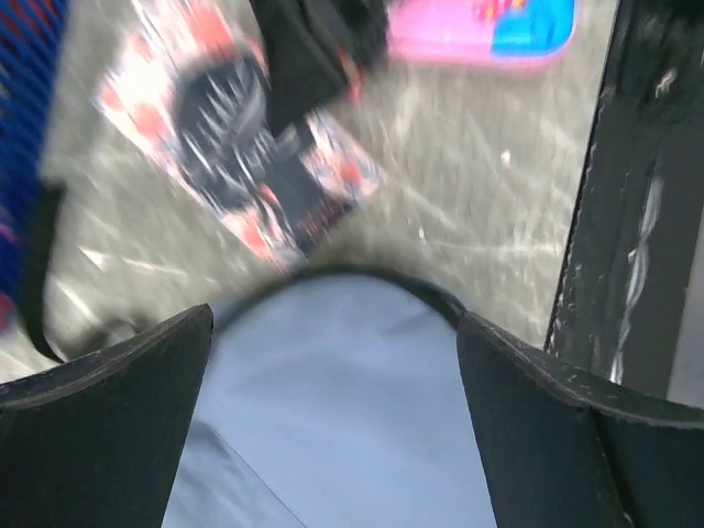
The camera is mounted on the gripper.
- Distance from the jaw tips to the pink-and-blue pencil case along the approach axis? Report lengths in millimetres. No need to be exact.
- ~307 millimetres
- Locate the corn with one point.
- This photo doesn't show any corn.
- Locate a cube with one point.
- There isn't a cube in this view.
